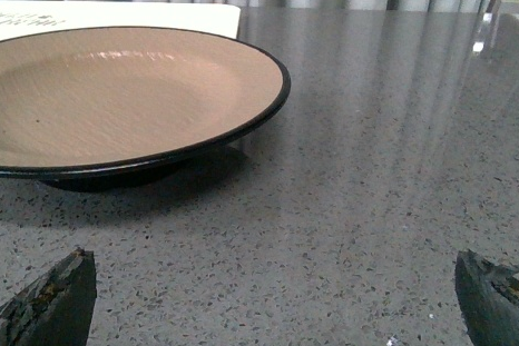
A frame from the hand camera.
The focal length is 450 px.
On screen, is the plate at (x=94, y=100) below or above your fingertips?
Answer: Above
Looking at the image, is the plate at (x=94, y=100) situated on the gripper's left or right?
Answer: Left
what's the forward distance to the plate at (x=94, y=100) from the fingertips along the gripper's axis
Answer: 21.5 centimeters
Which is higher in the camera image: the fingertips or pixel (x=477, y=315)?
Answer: The fingertips
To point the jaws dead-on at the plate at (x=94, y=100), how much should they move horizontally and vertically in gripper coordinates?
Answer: Left: 10.4 centimeters, then down: 4.7 centimeters
